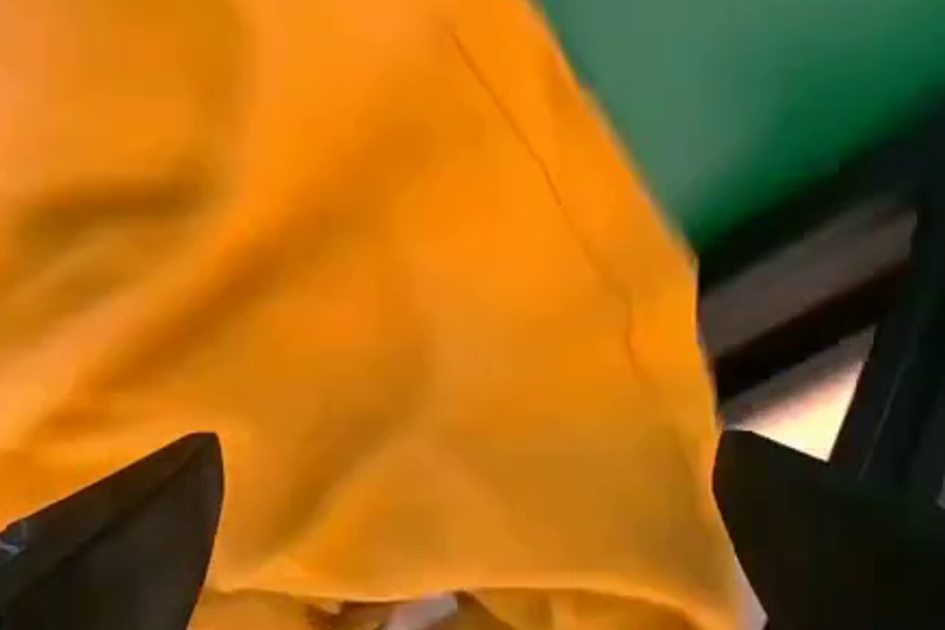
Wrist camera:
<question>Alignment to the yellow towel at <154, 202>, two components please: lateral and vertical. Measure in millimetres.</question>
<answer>left 59, then up 37</answer>
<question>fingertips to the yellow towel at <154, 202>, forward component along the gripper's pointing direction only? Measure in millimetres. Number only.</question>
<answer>32</answer>
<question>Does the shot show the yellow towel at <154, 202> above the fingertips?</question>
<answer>yes</answer>
